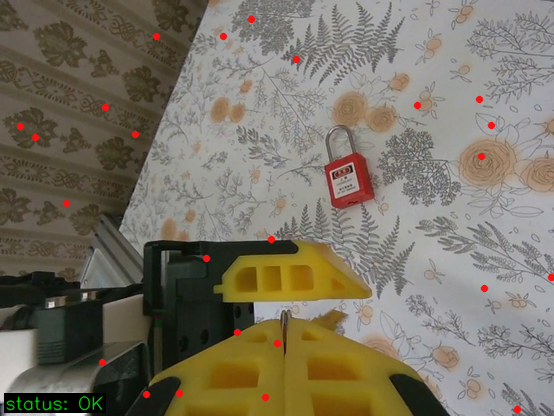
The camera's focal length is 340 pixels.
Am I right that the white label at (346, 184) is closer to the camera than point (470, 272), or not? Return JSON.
{"answer": false}
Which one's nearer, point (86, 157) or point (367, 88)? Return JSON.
{"answer": "point (367, 88)"}
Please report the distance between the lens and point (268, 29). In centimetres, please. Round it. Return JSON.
{"answer_cm": 47}
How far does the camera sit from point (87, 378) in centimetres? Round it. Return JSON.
{"answer_cm": 9}
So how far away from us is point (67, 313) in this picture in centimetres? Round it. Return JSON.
{"answer_cm": 10}
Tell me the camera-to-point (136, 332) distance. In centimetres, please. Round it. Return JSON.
{"answer_cm": 14}
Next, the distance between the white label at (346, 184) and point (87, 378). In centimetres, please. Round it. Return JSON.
{"answer_cm": 28}
